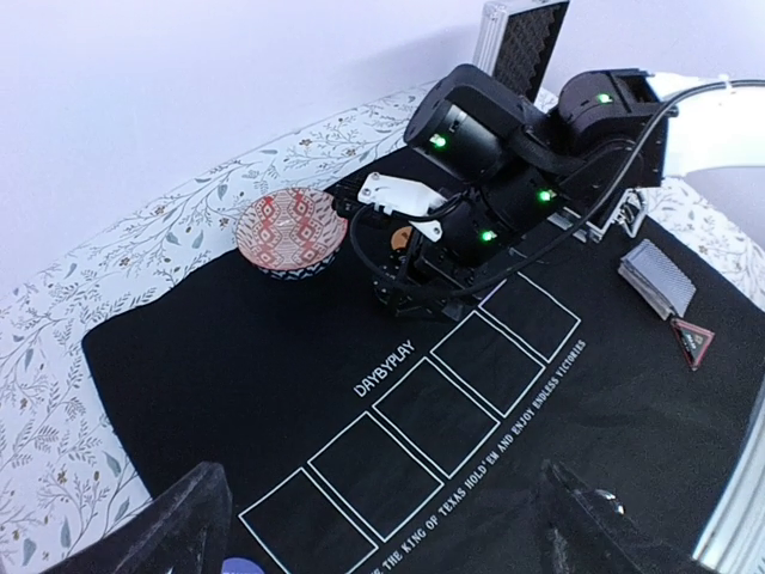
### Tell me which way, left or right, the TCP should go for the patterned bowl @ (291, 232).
Easy: left.

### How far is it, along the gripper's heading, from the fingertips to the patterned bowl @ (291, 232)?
It's 0.376 m.

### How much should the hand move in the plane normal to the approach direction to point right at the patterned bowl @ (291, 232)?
It's 0.103 m to the left and 0.059 m down.

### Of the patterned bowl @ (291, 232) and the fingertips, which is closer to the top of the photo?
The patterned bowl @ (291, 232) is closer to the top edge than the fingertips.

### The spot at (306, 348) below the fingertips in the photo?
No.

